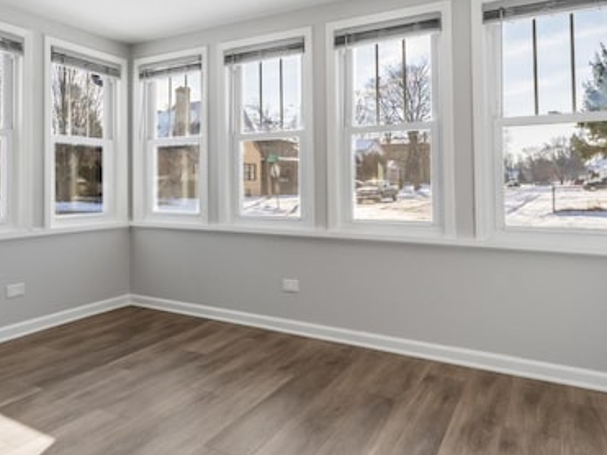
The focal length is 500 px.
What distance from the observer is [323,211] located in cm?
397

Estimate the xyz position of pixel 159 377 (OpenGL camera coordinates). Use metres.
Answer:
(-0.91, -0.92, -3.21)

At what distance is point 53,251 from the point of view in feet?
13.5

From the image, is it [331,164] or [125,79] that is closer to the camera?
[331,164]

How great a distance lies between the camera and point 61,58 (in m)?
4.02

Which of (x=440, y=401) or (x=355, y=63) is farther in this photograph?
(x=355, y=63)

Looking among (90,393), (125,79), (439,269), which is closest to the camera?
(90,393)

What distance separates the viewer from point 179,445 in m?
2.42

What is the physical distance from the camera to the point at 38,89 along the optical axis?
3.82 meters

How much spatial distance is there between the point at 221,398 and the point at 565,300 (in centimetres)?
211

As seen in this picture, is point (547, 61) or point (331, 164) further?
point (331, 164)

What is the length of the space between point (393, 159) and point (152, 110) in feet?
8.04

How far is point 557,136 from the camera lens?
10.7 ft

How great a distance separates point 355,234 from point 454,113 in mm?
1103

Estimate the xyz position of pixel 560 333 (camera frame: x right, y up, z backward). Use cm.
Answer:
(153, -61, -327)

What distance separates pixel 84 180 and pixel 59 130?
526 mm

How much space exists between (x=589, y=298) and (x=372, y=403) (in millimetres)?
1432

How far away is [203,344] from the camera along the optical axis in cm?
383

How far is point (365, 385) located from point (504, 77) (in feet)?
7.07

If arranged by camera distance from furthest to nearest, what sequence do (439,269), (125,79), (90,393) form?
(125,79)
(439,269)
(90,393)

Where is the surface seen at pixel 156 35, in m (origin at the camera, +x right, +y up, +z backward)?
(-1.38, 1.81, -4.45)

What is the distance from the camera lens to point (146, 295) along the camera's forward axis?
4.84 meters

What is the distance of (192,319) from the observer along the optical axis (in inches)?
175
